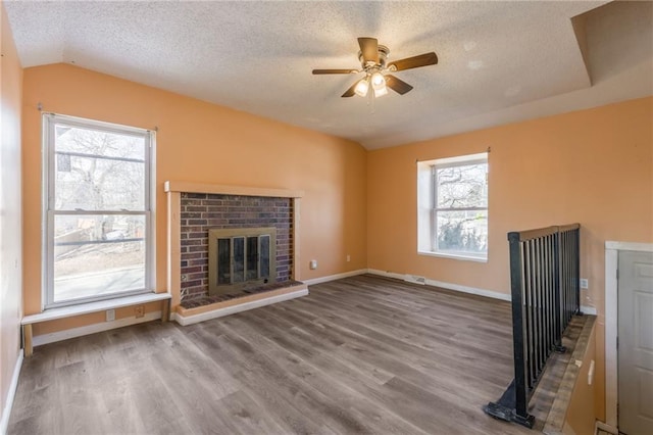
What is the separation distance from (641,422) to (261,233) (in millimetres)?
4727

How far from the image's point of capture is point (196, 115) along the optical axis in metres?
3.55

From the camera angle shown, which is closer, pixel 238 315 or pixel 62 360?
pixel 62 360

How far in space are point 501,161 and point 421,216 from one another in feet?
4.73

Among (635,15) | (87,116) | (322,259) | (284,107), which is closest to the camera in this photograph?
(635,15)

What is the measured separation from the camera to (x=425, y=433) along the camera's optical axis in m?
1.59

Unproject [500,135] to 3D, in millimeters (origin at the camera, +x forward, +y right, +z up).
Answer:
(4027, 2430, 1147)

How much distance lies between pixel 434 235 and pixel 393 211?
2.67 ft

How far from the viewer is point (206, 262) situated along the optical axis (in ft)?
11.6

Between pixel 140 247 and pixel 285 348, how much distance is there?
2.02 meters

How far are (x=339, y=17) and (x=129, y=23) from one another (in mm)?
1542

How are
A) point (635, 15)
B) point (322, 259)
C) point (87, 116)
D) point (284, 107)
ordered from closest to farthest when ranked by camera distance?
point (635, 15) < point (87, 116) < point (284, 107) < point (322, 259)

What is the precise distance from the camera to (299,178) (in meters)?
4.67

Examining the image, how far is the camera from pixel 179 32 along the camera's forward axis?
2.22m

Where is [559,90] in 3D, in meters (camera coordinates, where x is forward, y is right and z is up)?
(3.17, 2.56, 1.40)

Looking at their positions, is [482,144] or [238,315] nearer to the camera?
[238,315]

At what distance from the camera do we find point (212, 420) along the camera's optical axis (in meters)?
1.69

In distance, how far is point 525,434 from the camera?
1558 millimetres

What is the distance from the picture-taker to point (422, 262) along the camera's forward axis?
4844mm

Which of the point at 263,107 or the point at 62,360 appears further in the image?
the point at 263,107

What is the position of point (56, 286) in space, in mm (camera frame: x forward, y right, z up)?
(2736, -2562, -654)

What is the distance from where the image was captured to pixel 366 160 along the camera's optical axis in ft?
18.9

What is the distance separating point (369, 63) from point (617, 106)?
302 centimetres
